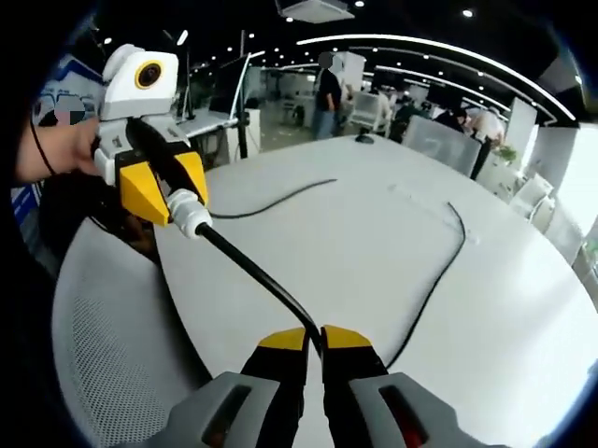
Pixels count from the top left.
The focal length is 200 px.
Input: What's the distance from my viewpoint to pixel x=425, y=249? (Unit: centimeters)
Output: Pixel x=425, y=249 sits about 35.4 cm away.
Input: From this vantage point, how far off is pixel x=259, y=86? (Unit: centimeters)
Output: 380.6 cm from the camera.
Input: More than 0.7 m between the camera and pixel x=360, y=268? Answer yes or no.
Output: no
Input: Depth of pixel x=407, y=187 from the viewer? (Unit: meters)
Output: 0.562 m or so.
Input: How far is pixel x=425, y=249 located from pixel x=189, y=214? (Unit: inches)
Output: Somewhere around 15.9 in.
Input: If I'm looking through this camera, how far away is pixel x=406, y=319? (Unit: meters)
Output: That's 0.243 m.
